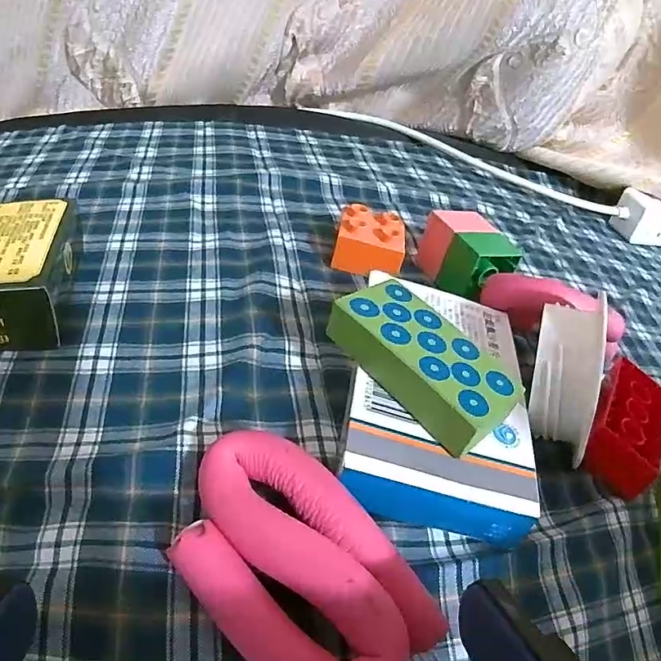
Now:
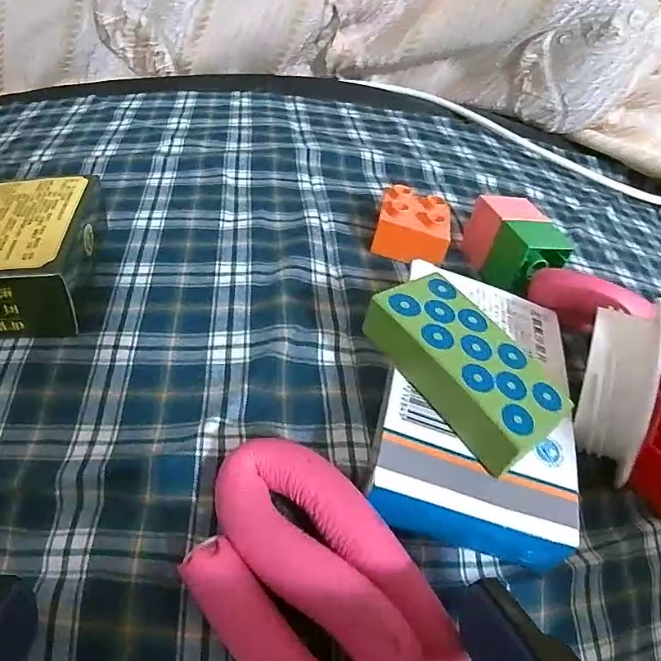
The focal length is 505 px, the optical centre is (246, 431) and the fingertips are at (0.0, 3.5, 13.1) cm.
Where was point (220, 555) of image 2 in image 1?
[206, 537]
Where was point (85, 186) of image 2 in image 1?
[64, 208]
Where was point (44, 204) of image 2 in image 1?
[26, 225]
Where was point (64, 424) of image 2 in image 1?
[49, 428]
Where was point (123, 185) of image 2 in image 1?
[96, 210]
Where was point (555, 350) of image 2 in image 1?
[507, 347]
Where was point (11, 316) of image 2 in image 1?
out of view
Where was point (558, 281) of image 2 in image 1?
[508, 285]
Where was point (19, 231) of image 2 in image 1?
[3, 249]
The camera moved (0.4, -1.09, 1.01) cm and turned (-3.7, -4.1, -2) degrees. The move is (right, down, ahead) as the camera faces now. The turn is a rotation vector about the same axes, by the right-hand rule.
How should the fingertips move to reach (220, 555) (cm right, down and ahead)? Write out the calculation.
Same point in image 1: (206, 537)
Lens distortion: small
Corrected for the turn = (206, 537) rotated by (3.7, 4.1, 2) degrees = (239, 502)
Shift in y = 502 − 555 = -53 px
Pixels from centre = 502 − 431 = 71 px
Depth = (focal length × move down − pixels from centre × move ahead) / shift = (505 × (-1.09) − 71 × 1.01) / (-53) = (-550.45 − 71.71) / (-53) = -622.16 / (-53) = 11.7 cm
Right of the camera = (x − centre x) × depth / focal length = (220 − 246) × 11.7 / 505 = -0.6 cm
Down from the camera = (y − centre y) × depth / focal length = (555 − 431) × 11.7 / 505 = 2.9 cm
Offset = (right, down, depth) − fingertips = (-0.6, 2.9, 11.7) − (0.0, 3.5, 13.1) = (-0.6, -0.6, -1.4) cm
If I closed now, would that point be between the fingertips? yes
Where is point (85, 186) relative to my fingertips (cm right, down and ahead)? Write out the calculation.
Same point in image 1: (64, 208)
Lens distortion: too large to triangulate
Depth by eye ≈ 17.1 cm
Right of the camera ≈ -6.2 cm
Down from the camera ≈ -9.4 cm
Offset = (right, down, depth) − fingertips = (-6.2, -9.4, 17.1) − (0.0, 3.5, 13.1) = (-6.2, -12.9, 4.0) cm
If I closed now, would that point be between the fingertips? no
